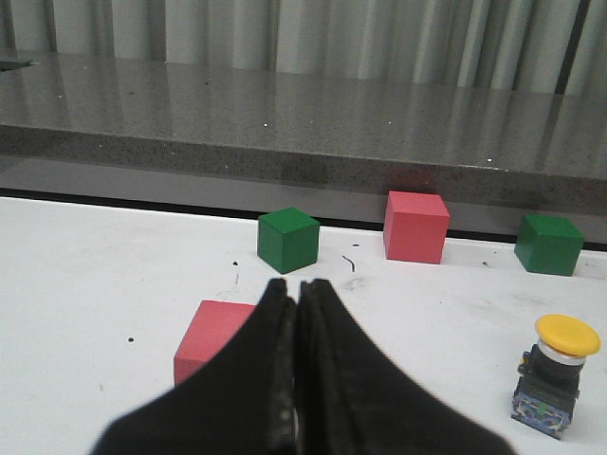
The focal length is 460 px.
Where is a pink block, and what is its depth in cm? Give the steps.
Location: (415, 223)
Edge pixels: (413, 261), (419, 193)
Size in pixels = sqrt((419 - 413)**2 + (261 - 193)**2) = 68 px
Actual size ~ 8.0 cm
Depth = focal length * actual size / size in pixels = 460 * 8.0 / 68 = 54.1 cm
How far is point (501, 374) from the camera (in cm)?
36.8
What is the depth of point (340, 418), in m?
0.07
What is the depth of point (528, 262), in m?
0.52
